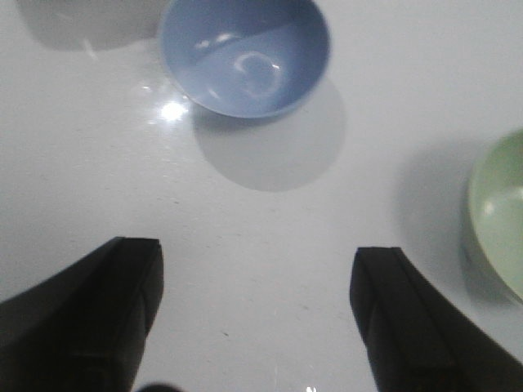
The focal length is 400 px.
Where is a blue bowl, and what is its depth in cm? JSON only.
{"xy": [246, 59], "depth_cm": 36.9}
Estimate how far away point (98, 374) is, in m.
0.07
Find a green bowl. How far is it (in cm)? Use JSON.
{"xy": [493, 237], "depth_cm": 31.9}
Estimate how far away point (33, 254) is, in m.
0.31
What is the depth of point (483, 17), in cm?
38.6
